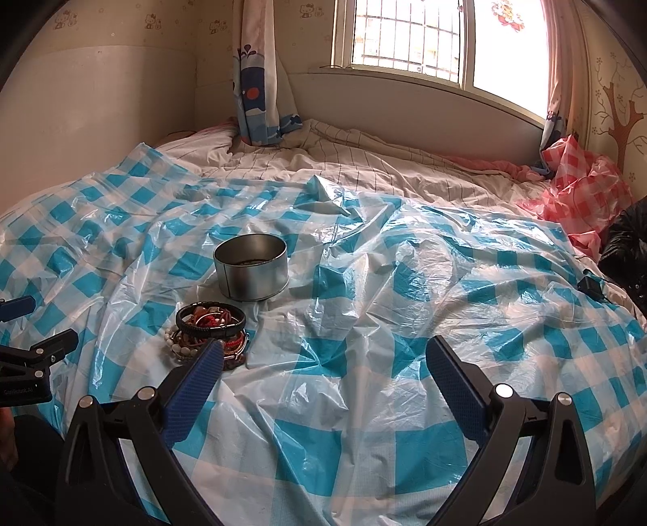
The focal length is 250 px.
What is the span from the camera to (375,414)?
0.575 feet

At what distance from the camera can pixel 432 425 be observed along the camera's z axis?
0.162 m

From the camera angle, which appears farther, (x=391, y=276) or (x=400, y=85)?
(x=400, y=85)

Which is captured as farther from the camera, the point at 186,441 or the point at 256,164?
the point at 256,164

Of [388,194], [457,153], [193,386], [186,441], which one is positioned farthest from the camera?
[457,153]

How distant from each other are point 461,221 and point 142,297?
675mm

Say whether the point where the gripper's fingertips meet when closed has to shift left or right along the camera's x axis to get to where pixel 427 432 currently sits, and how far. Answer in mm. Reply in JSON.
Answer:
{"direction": "right", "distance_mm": 82}

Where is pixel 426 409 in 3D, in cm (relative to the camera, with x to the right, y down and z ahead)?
(8.7, 11.8, 17.7)

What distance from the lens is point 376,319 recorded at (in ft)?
0.825

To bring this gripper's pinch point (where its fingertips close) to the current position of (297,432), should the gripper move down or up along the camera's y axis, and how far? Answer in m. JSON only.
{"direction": "down", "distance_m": 0.087}

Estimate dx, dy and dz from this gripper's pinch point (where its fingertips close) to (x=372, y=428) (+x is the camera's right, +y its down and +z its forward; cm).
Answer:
(3.6, 8.6, 3.5)

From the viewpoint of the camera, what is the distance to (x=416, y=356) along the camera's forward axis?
9.10 inches

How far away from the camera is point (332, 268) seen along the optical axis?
0.335 metres

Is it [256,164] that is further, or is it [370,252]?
[256,164]

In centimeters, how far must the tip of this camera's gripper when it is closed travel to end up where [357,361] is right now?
9.4

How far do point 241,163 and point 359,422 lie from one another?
0.875 m

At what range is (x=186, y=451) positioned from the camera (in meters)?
0.126

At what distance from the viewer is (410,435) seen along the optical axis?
157 millimetres

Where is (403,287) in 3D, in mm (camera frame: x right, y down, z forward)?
(98, 20, 300)

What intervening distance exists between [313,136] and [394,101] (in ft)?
1.367

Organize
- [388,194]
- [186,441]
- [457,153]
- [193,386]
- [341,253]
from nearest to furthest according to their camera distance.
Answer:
[193,386], [186,441], [341,253], [388,194], [457,153]

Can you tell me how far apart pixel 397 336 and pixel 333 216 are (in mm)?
331

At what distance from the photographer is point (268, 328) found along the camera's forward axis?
0.267m

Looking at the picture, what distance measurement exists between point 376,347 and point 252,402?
4.81 inches

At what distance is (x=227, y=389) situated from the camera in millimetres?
186

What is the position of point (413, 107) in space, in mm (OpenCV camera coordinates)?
(410, -758, 913)

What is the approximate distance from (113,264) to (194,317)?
0.257m
